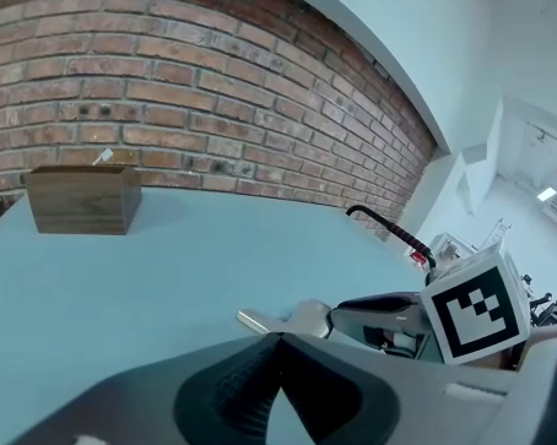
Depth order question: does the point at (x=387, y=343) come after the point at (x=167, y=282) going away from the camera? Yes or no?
No.
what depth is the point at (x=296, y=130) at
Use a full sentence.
The point at (x=296, y=130) appears at a camera distance of 62 cm.
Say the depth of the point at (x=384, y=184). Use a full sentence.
The depth of the point at (x=384, y=184) is 105 cm.
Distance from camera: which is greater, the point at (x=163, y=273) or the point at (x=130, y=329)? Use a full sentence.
Between the point at (x=130, y=329) and the point at (x=163, y=273), the one that lies farther from the camera is the point at (x=163, y=273).
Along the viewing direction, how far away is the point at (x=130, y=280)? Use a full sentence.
From where the picture was taken, the point at (x=130, y=280) is about 22 cm away.
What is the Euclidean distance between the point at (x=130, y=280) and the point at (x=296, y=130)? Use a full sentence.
Taking depth into account, the point at (x=130, y=280) and the point at (x=296, y=130) are 64 cm apart.
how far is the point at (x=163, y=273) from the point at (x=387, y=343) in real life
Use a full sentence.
The distance separating the point at (x=387, y=343) and the point at (x=163, y=273) is roughly 31 cm.
